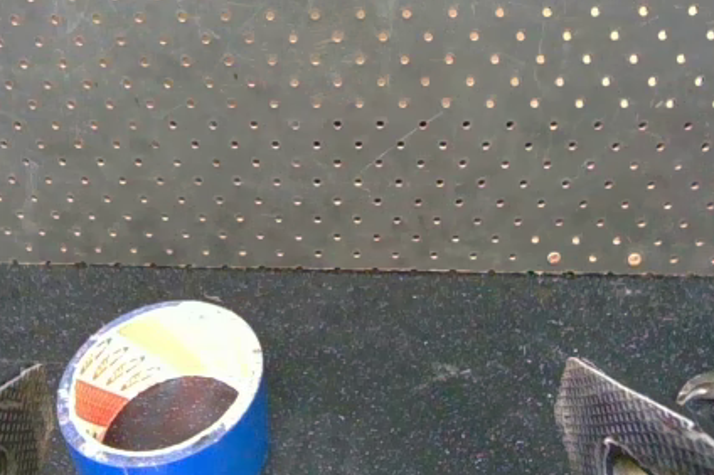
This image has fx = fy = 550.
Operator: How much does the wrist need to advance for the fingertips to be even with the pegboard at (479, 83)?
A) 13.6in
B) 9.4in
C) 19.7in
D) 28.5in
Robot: B) 9.4in
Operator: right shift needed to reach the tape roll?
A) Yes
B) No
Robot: B) No
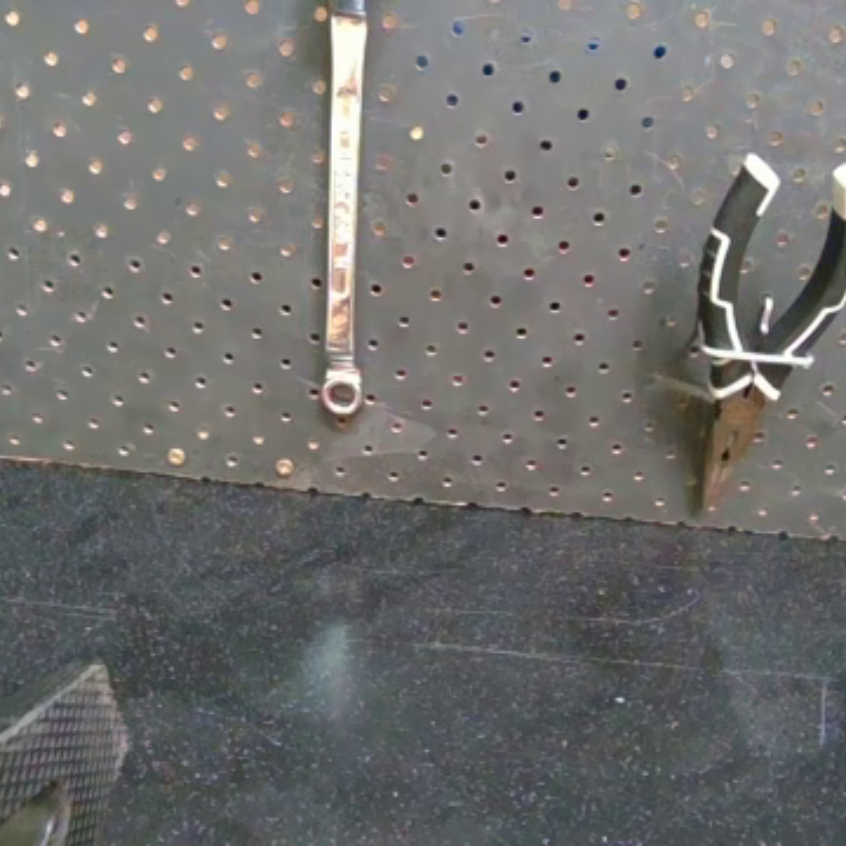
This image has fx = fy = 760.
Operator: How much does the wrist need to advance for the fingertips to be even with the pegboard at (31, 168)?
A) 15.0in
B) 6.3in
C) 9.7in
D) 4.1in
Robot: C) 9.7in
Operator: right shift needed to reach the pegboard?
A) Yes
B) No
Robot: B) No
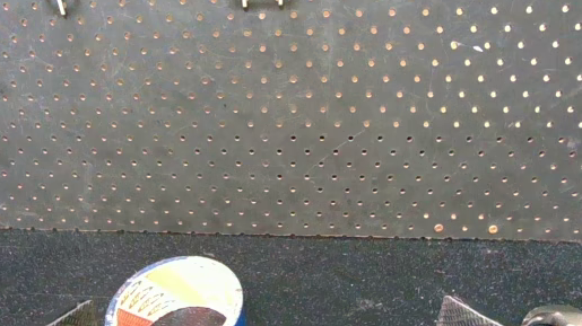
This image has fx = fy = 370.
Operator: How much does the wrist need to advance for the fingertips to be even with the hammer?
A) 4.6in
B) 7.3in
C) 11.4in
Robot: A) 4.6in
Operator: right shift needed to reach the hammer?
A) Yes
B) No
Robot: A) Yes
